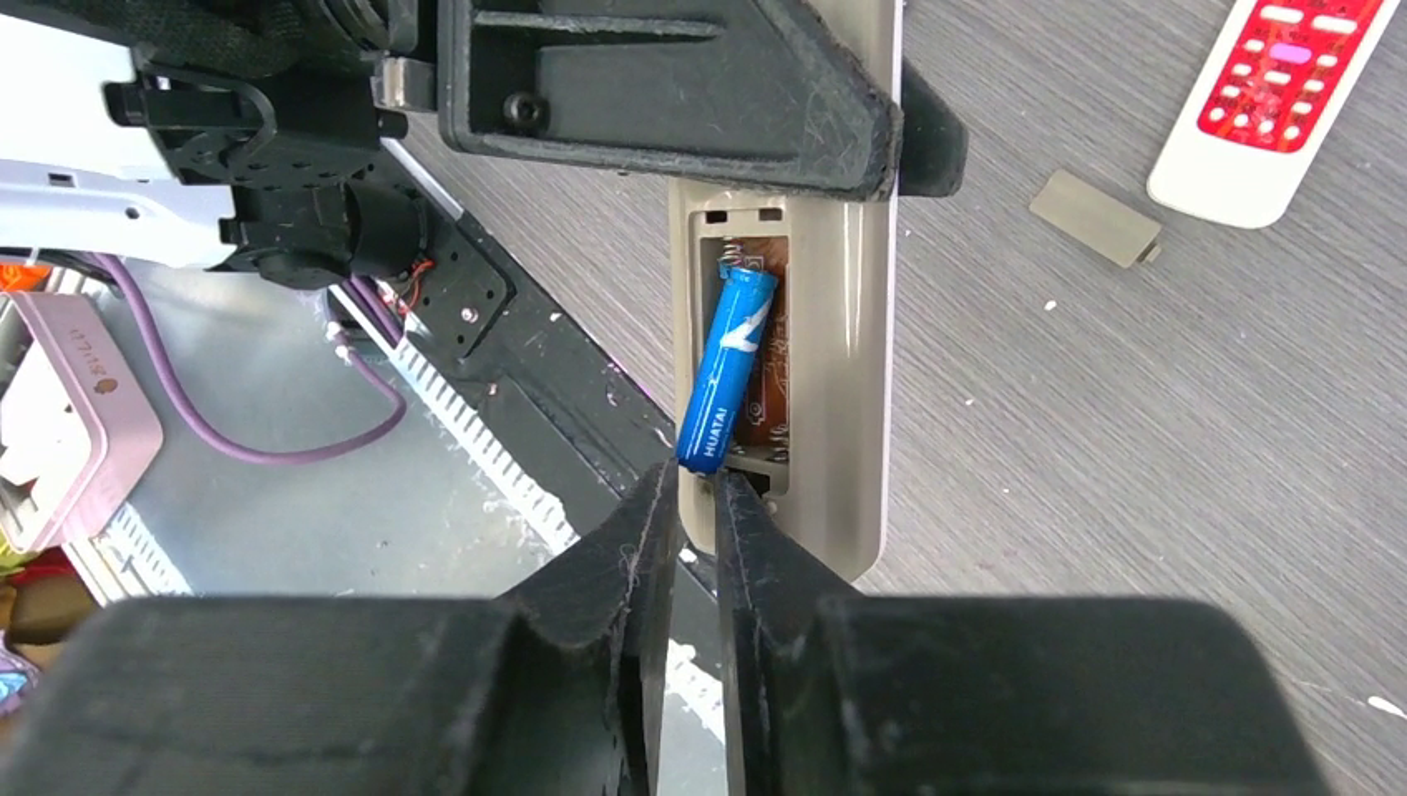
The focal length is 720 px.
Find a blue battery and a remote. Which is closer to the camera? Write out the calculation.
Blue battery: pixel (749, 286), depth ≈ 14.1 cm
Remote: pixel (1291, 48), depth ≈ 29.6 cm
Compare the depths: 14.1 < 29.6
Closer: blue battery
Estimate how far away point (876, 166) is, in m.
0.111
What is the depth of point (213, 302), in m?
0.607
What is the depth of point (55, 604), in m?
2.110
